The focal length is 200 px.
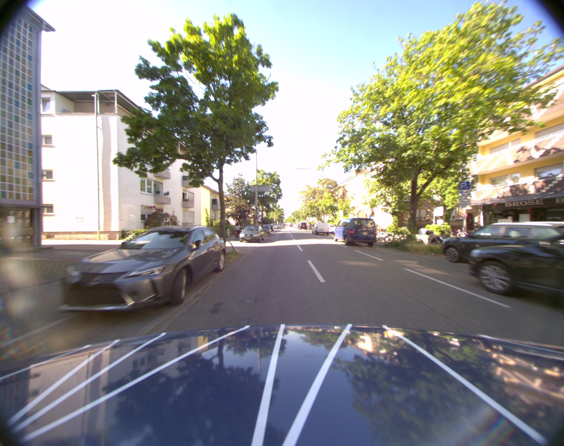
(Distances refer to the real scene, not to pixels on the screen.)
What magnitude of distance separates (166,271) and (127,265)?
2.37 ft

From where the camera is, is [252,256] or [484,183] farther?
[484,183]

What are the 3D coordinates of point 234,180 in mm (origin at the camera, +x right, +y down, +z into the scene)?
(-9251, -8579, 37922)

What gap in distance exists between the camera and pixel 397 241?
1245cm

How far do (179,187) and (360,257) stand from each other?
2463 centimetres

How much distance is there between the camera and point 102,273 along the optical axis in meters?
3.22

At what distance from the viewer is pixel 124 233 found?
55.3 feet

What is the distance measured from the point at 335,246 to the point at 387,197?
72.0ft

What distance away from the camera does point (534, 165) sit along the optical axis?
15111 millimetres

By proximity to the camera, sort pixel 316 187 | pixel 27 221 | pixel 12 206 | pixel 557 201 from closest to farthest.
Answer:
pixel 12 206 < pixel 27 221 < pixel 557 201 < pixel 316 187

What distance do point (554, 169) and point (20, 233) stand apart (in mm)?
34298

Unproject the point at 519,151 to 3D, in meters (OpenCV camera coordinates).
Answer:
(17.70, -5.48, 14.85)

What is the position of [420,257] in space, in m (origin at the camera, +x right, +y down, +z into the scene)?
(6.85, 1.59, 9.90)

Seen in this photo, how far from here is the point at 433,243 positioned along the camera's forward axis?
11.9 m

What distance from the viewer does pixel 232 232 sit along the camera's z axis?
25501mm

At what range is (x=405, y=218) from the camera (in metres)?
30.8

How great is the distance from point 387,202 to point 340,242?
16202 millimetres

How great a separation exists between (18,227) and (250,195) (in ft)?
58.6

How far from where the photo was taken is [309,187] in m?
57.0

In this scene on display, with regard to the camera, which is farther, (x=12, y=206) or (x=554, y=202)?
(x=554, y=202)

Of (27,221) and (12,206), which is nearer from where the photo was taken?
(12,206)

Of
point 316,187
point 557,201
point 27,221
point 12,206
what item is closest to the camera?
point 12,206

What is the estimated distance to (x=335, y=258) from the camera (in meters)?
8.69
